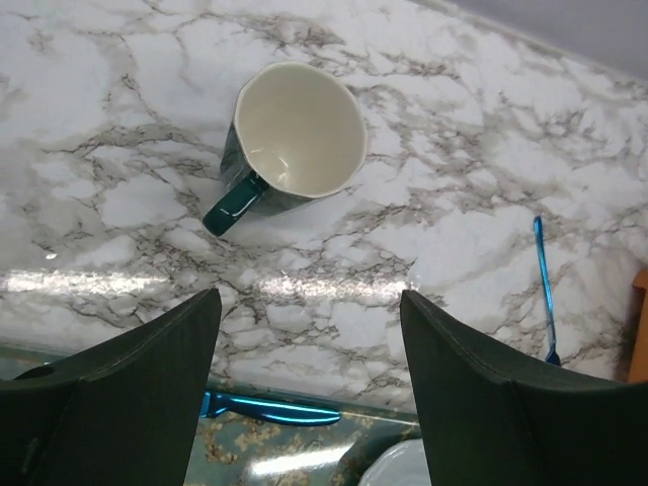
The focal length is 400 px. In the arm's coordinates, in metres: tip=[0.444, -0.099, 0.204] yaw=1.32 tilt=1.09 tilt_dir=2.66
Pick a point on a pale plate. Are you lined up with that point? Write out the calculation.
Pale plate: pixel (401, 466)
Spot straight below the gripper: (226, 306)
Gap right in the picture ≈ 0.148 m
Gap up in the picture ≈ -0.133 m
Picture right, in the arm's axes = (cos(yaw), sin(yaw)) = (cos(1.32), sin(1.32)) = (0.248, 0.969)
Picture up, in the arm's axes = (-sin(yaw), cos(yaw)) = (-0.969, 0.248)
Move = gap right × picture right + gap up × picture up = 0.148 × (0.248, 0.969) + (-0.133) × (-0.969, 0.248) = (0.166, 0.110) m
Target = tip + move = (0.444, -0.099) + (0.166, 0.110) = (0.610, 0.011) m
Length of the move = √(0.166² + 0.110²) = 0.199 m
Lined up (within 0.02 m)? 0.199 ≥ 0.02, so no
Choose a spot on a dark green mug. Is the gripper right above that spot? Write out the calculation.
Dark green mug: pixel (296, 142)
Spot straight below the gripper: (226, 306)
Gap right in the picture ≈ 0.030 m
Gap up in the picture ≈ 0.111 m
Picture right, in the arm's axes = (cos(yaw), sin(yaw)) = (cos(1.32), sin(1.32)) = (0.248, 0.969)
Picture up, in the arm's axes = (-sin(yaw), cos(yaw)) = (-0.969, 0.248)
Move = gap right × picture right + gap up × picture up = 0.030 × (0.248, 0.969) + 0.111 × (-0.969, 0.248) = (-0.100, 0.057) m
Target = tip + move = (0.444, -0.099) + (-0.100, 0.057) = (0.344, -0.042) m
Length of the move = √((-0.100)² + 0.057²) = 0.115 m
Lined up (within 0.02 m)? 0.115 ≥ 0.02, so no
